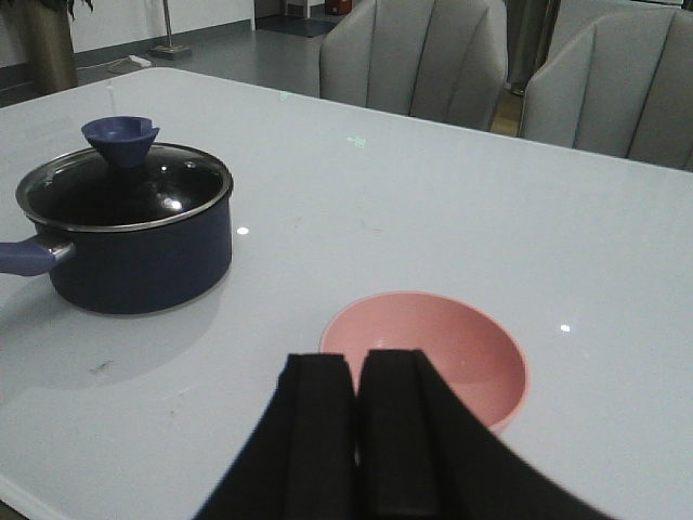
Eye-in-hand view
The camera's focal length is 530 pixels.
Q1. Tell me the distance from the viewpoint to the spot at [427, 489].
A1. That's 0.075 meters.

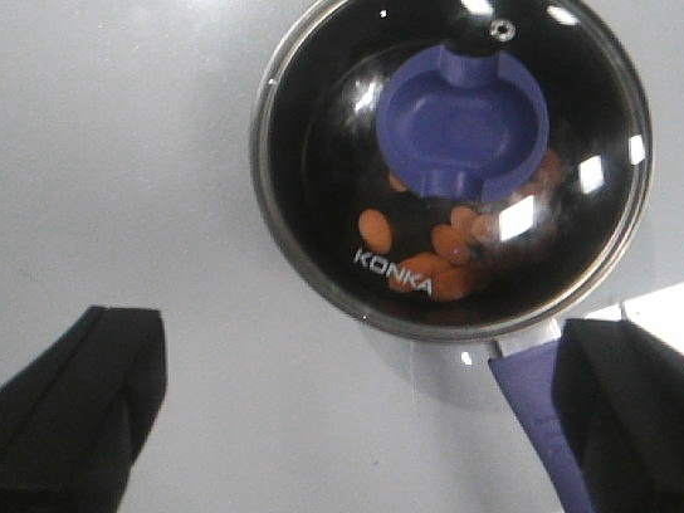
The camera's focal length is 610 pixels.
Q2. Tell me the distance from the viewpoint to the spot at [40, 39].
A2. That's 0.369 meters.

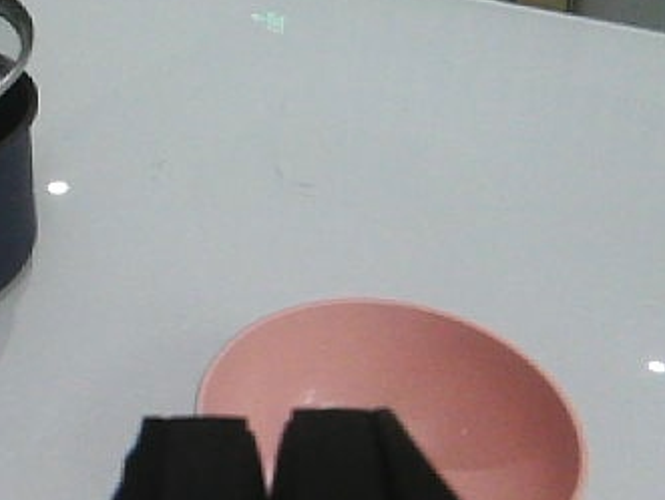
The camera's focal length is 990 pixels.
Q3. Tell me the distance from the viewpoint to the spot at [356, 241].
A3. That's 0.552 meters.

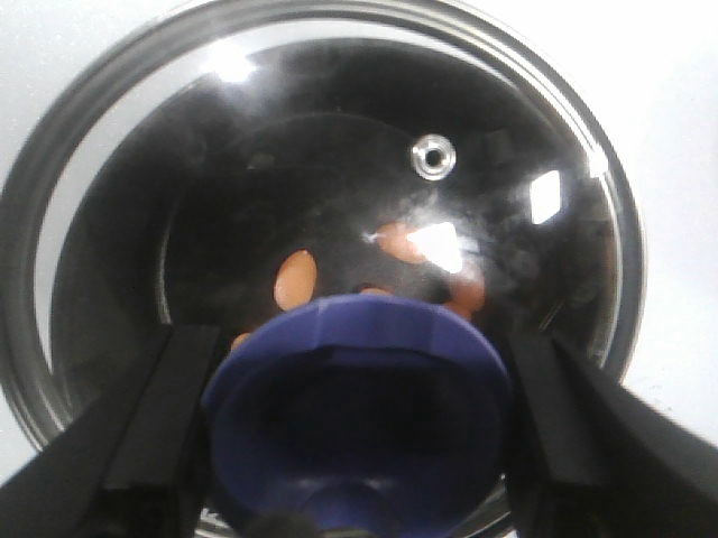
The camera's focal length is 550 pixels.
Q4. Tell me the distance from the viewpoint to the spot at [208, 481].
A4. That's 0.092 meters.

